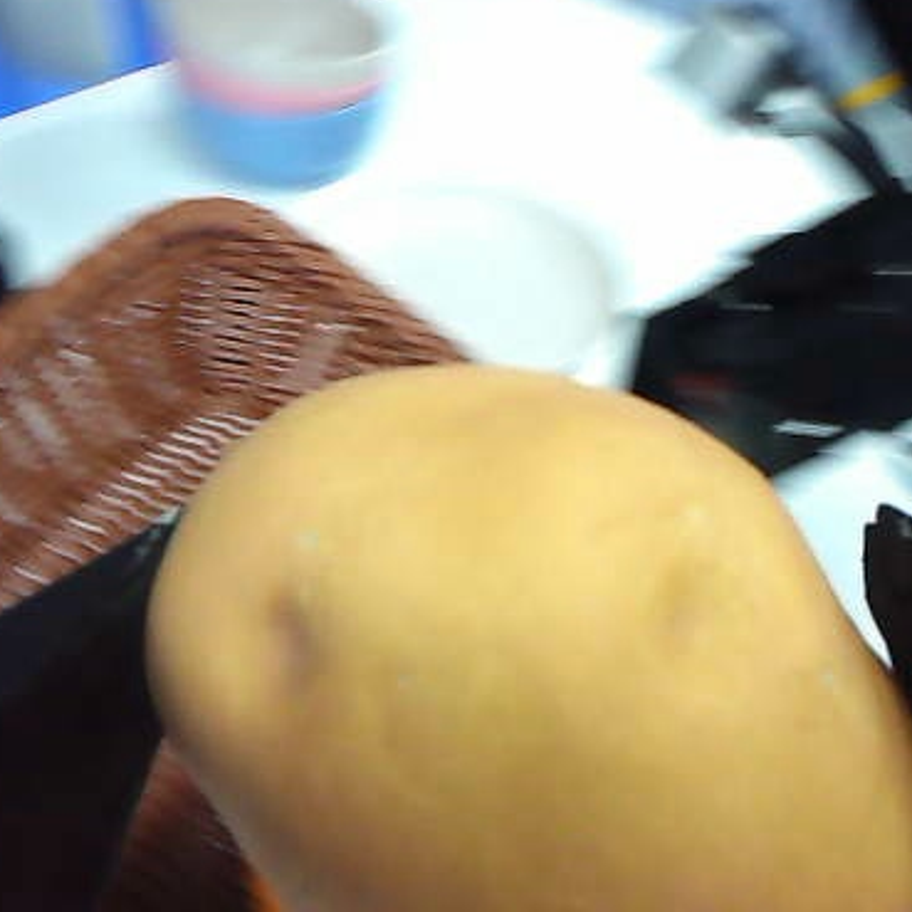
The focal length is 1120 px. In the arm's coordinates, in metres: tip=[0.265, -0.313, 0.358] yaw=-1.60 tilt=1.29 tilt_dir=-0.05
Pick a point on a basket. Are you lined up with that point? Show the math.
Basket: pixel (85, 406)
Going straight down, the gripper lands at: (534, 547)
Error right in the image: about -0.146 m
Error up in the image: about 0.216 m
Image right, in the arm's axes = (cos(yaw), sin(yaw)) = (cos(-1.60), sin(-1.60)) = (-0.029, -1.000)
Image up, in the arm's axes = (-sin(yaw), cos(yaw)) = (1.000, -0.029)
Move = error right * image right + error up * image up = -0.146 * (-0.029, -1.000) + 0.216 * (1.000, -0.029) = (0.220, 0.140) m
New position = tip + move = (0.265, -0.313) + (0.220, 0.140) = (0.485, -0.173) m
Length of the move = sqrt(0.220^2 + 0.140^2) = 0.261 m
Lined up (within 0.02 m)? 0.261 >= 0.02, so no
